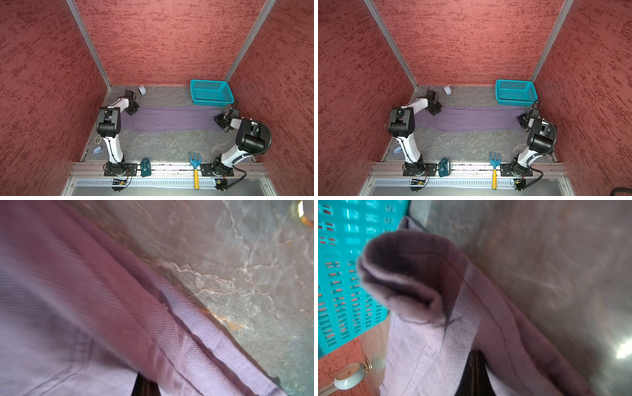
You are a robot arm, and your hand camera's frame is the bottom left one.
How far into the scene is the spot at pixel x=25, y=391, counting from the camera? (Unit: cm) 7.3 centimetres
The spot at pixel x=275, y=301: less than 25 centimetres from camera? yes
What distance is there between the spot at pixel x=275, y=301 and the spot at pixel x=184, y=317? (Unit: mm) 115 millimetres
